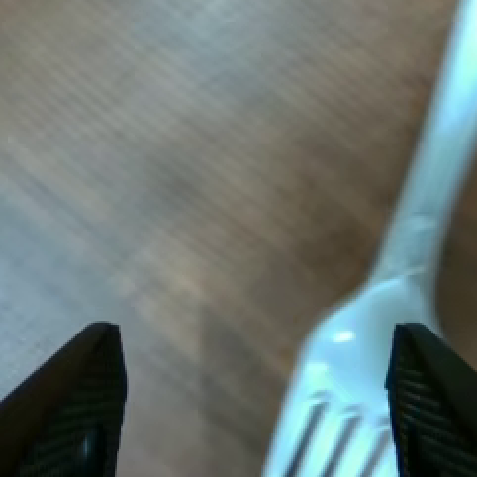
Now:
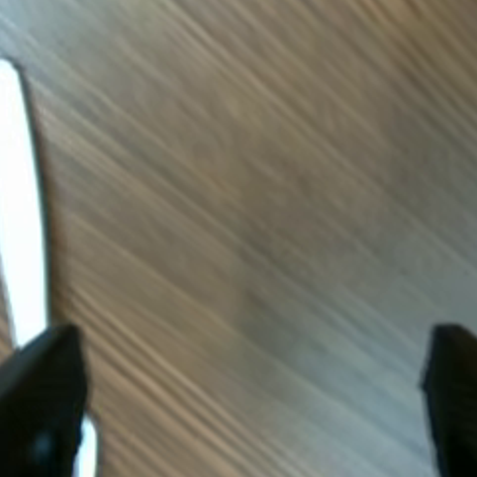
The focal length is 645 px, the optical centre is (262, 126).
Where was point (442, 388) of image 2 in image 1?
on the gripper
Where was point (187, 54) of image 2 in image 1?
out of view
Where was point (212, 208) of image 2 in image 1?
out of view
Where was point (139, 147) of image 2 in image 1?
out of view
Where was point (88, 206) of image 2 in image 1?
out of view
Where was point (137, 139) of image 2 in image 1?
out of view
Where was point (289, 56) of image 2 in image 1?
out of view
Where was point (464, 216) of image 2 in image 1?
out of view
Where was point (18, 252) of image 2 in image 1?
out of view
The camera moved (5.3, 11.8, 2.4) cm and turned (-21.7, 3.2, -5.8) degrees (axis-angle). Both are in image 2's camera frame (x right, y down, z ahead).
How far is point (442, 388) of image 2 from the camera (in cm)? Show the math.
In image 1: it moves with the camera, so can't triangulate
Depth by eye ≈ 8.8 cm
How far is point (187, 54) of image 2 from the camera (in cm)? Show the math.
In image 1: out of view, so can't triangulate
Depth by eye ≈ 16.5 cm
